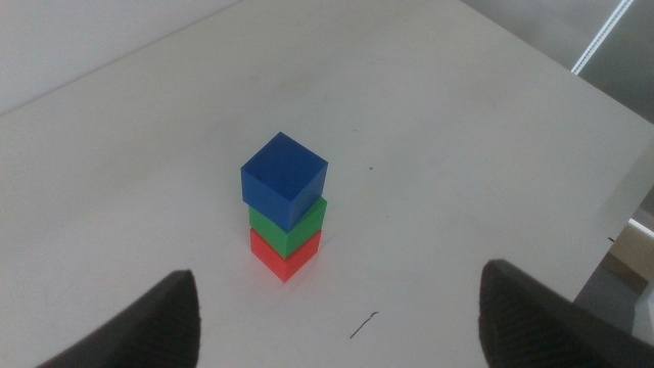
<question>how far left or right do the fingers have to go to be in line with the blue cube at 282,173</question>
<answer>Roughly 1.5 inches to the left for the blue cube at 282,173.</answer>
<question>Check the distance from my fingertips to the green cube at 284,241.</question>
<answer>Looks like 11.4 inches.</answer>
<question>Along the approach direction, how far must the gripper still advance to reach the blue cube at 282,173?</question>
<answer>About 9.3 inches along the axis.</answer>
